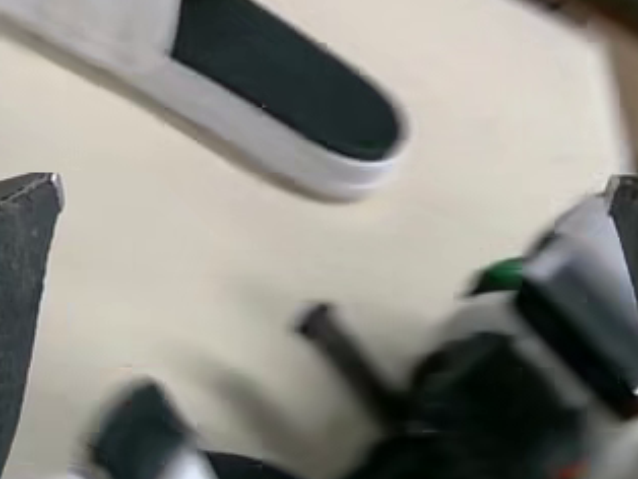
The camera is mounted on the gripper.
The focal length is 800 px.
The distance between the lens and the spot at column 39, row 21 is 13.6 inches.
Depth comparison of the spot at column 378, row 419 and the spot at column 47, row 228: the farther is the spot at column 378, row 419.
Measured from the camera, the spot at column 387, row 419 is 9.7 inches away.
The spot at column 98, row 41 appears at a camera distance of 13.7 inches.
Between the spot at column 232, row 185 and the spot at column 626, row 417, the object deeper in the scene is the spot at column 232, row 185.
